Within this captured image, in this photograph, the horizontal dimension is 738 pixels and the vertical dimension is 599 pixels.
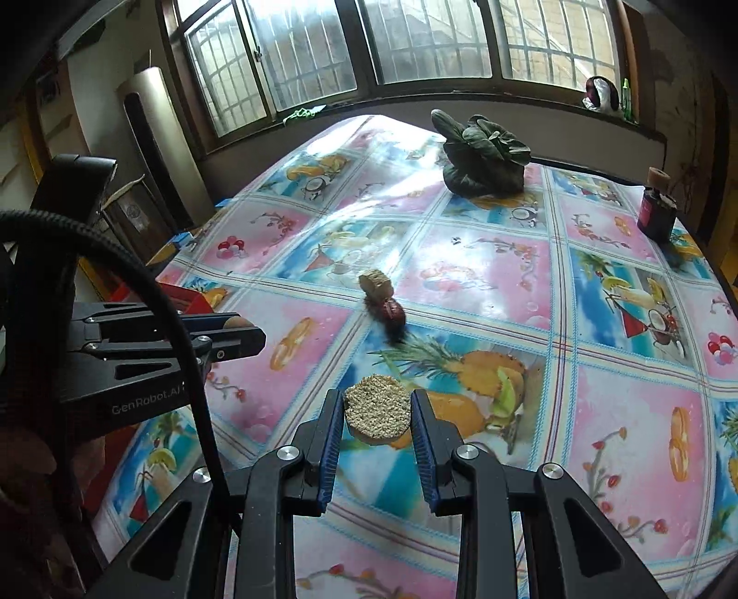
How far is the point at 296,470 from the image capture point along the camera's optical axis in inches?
2.94

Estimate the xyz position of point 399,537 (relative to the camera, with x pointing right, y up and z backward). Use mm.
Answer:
(14, -107, -116)

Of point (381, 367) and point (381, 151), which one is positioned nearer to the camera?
point (381, 367)

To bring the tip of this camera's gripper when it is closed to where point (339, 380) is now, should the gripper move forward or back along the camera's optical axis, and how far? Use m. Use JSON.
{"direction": "forward", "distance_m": 0.060}

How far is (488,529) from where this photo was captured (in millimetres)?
48

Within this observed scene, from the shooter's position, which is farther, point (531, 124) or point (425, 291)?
point (531, 124)

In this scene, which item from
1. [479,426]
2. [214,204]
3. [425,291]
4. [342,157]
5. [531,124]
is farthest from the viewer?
[214,204]

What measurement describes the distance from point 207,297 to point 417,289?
0.807 feet

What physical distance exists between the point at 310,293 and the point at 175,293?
0.601ft

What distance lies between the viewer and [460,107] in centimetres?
87.2

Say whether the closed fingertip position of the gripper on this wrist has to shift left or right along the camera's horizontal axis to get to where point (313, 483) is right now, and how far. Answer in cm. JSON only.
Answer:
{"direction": "left", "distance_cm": 1.7}

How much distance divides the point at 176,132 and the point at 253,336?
2.100 metres

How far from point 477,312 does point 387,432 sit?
0.130 meters

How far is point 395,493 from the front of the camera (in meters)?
0.133

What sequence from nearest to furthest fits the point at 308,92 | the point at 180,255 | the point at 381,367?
the point at 381,367 < the point at 180,255 < the point at 308,92

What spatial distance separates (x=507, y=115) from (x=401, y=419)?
49.26 inches

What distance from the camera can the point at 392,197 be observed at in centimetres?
37.4

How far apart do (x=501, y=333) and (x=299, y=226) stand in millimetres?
299

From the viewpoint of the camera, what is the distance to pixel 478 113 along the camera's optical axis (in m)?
0.858

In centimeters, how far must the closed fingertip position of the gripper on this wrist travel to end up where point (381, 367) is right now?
6.1

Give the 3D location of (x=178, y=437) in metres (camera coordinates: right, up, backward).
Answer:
(-0.153, -0.088, -0.176)

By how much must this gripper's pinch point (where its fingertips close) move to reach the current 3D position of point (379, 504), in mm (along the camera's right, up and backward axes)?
(3, -57, -1)

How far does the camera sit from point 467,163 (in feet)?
1.079

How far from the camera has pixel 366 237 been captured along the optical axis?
306 millimetres

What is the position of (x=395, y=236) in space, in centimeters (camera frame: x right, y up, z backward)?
(2.6, 9.9, -29.5)

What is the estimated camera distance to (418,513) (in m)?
0.123
